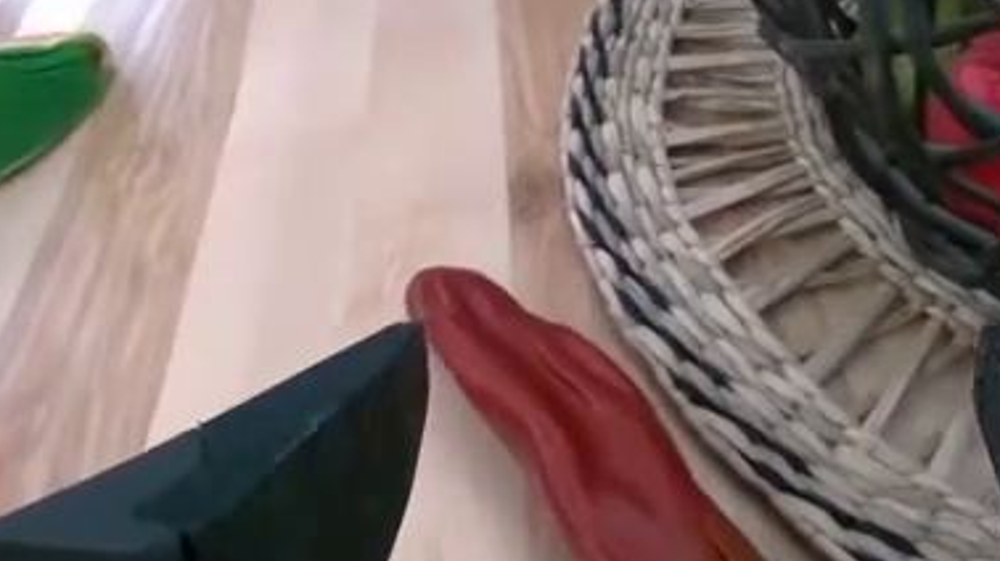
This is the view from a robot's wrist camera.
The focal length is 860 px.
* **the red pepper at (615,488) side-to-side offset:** Left: 11 millimetres
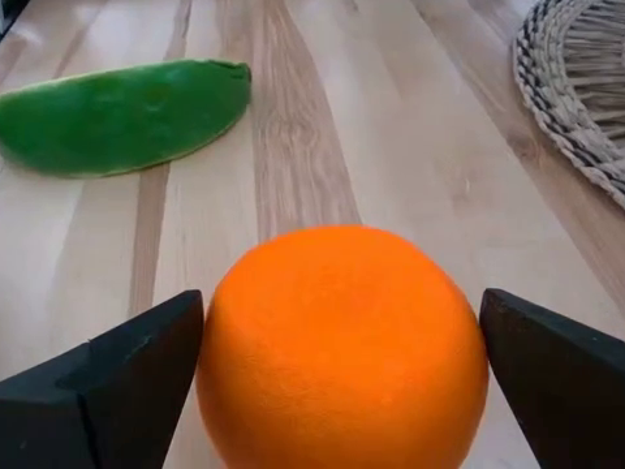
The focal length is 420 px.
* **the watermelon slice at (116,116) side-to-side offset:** Left: 98 millimetres
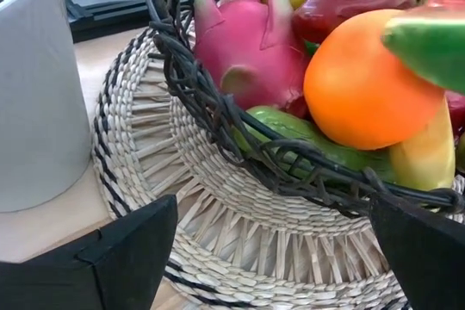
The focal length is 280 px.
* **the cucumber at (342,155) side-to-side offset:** Right: 46 millimetres
